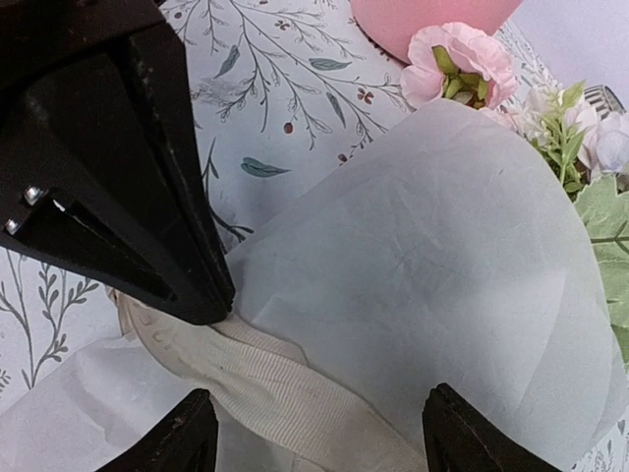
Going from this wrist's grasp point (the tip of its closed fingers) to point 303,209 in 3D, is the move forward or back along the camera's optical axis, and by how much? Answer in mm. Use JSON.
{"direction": "forward", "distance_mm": 38}

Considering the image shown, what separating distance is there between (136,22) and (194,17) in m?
0.193

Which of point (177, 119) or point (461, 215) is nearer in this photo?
point (177, 119)

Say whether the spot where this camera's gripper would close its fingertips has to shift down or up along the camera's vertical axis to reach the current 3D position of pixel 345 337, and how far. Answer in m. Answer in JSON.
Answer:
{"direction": "up", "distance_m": 0.021}

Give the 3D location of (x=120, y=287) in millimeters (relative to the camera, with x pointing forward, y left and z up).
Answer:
(85, 57, -16)

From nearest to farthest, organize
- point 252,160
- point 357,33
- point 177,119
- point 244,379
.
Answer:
point 177,119, point 244,379, point 252,160, point 357,33

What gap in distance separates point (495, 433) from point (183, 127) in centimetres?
10.2

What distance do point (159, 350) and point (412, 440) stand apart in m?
0.091

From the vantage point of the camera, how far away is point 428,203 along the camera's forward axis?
0.359 feet

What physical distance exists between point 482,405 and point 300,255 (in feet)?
0.255

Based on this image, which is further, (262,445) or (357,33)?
(357,33)

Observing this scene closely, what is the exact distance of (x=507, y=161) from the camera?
0.368 feet

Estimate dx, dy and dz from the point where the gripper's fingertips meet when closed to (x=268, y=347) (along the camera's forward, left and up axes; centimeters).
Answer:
(0.2, 1.5, 1.8)

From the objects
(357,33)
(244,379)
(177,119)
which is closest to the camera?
(177,119)

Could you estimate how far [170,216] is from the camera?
0.227ft

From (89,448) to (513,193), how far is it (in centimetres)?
17.9

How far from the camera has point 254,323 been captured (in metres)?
0.099

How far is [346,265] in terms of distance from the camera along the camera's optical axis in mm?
103

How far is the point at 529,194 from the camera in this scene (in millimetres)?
103

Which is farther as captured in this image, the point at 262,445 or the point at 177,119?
the point at 262,445

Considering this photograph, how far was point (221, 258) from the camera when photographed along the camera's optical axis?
0.297 feet

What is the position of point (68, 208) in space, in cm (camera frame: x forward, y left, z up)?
(7.9, 7.2, 0.7)

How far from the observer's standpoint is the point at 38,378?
109 mm

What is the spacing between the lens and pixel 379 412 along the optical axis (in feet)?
0.305

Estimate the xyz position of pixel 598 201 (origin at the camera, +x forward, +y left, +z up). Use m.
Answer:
(0.091, -0.102, 0.012)

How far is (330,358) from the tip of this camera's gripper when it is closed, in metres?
0.016

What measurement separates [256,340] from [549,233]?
0.340 feet
